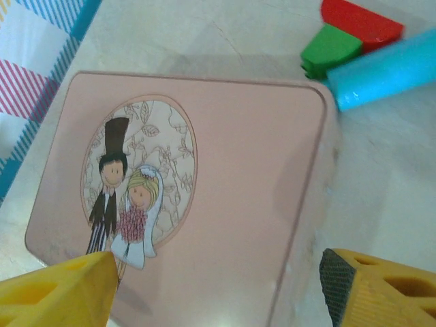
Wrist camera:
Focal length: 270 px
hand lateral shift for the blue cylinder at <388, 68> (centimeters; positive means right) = 11
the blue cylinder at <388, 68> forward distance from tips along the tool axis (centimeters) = 12
